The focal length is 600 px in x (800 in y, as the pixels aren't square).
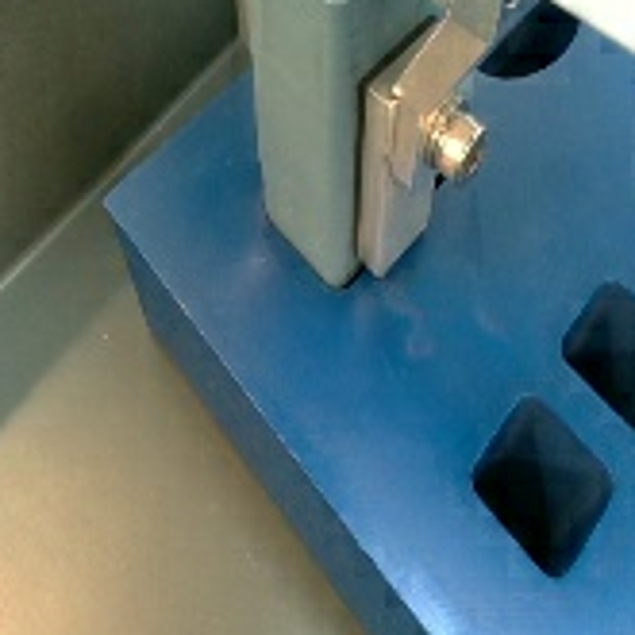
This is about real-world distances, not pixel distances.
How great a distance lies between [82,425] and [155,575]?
4.2 cm

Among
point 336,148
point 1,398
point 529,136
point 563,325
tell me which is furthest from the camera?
point 1,398

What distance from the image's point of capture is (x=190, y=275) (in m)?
0.140

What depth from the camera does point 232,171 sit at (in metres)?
0.152

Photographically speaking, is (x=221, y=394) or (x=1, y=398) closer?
(x=221, y=394)

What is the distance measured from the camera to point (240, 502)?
0.556 ft

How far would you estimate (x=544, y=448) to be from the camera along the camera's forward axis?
0.450 feet

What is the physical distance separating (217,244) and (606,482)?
0.309ft

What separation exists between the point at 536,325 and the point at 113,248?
0.449 ft

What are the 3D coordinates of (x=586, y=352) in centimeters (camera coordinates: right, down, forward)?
(7.0, 0.7, 15.7)

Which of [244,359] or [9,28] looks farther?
[9,28]

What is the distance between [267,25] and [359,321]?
5.2 cm

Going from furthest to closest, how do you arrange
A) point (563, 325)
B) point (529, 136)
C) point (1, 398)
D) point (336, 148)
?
point (1, 398), point (529, 136), point (563, 325), point (336, 148)

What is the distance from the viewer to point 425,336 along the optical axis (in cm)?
13.4

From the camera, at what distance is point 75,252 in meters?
0.201

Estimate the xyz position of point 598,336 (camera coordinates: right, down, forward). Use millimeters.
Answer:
(72, 4, 153)

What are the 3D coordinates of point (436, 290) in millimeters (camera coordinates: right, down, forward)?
(28, -5, 139)

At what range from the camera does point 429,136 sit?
0.109 meters

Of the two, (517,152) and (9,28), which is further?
(9,28)

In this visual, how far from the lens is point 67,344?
18.7cm

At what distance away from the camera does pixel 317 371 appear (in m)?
0.131

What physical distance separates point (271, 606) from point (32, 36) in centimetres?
14.5
